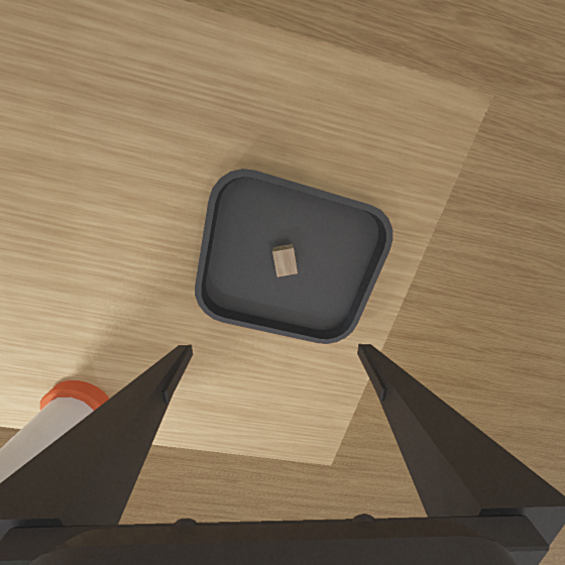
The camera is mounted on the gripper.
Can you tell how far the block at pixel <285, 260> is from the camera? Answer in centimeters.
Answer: about 27.5 cm
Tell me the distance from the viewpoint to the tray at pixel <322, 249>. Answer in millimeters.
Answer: about 293 mm
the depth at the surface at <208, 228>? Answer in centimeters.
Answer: about 25.9 cm
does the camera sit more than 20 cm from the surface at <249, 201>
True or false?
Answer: true
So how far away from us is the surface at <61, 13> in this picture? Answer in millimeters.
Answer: about 213 mm
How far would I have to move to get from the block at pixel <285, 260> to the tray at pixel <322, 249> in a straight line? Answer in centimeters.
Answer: about 5.1 cm
